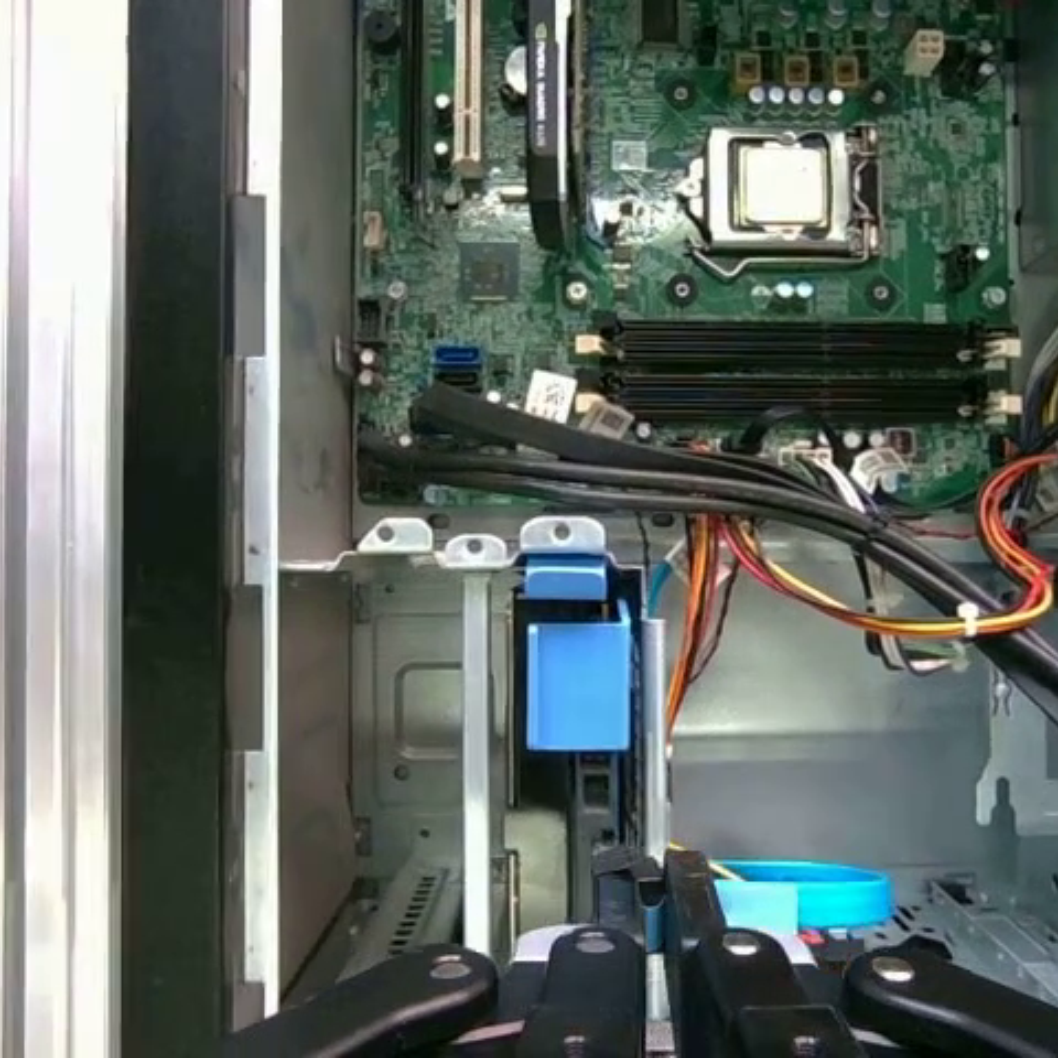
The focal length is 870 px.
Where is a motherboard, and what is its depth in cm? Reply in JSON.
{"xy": [660, 221], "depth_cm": 32.3}
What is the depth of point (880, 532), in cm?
26.0
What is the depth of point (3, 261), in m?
0.33
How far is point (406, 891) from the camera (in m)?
0.30
